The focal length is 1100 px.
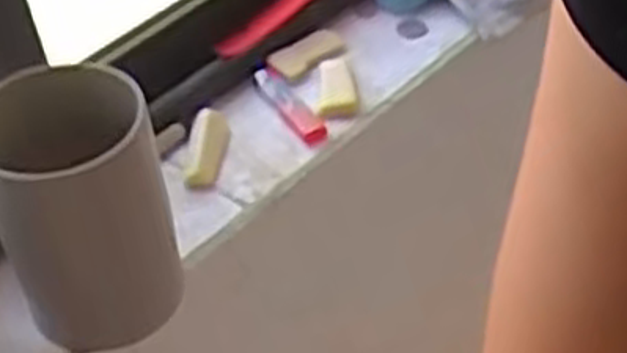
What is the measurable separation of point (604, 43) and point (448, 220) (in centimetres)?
71.6

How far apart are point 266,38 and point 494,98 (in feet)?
0.708

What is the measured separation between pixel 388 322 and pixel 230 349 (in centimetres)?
19.5

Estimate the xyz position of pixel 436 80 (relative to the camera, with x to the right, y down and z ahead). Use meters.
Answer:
(0.099, -0.078, 0.895)

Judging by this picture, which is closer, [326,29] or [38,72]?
[38,72]

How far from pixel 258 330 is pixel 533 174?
1.844 ft

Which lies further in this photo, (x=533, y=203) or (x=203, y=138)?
(x=203, y=138)

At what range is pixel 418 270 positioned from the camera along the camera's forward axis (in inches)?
39.41

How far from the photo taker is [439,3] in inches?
36.79

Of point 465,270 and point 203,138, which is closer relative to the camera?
point 203,138

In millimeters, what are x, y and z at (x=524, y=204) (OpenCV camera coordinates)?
(64, 8, 330)

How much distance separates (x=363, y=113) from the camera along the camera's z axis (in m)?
0.841

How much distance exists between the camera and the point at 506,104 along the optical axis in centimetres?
98.7

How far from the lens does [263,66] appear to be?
865mm

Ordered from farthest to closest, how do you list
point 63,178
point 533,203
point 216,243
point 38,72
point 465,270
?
1. point 465,270
2. point 216,243
3. point 38,72
4. point 63,178
5. point 533,203

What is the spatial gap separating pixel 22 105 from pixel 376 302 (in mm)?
410

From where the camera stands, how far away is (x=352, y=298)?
3.091 ft

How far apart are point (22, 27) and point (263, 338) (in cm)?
29.6

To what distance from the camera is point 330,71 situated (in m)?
0.884

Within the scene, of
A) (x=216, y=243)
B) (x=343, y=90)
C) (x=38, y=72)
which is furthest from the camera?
(x=343, y=90)

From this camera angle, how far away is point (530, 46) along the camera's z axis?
38.13 inches

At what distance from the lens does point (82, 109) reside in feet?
2.255

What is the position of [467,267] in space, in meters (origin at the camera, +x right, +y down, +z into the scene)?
(0.147, 0.087, 1.049)
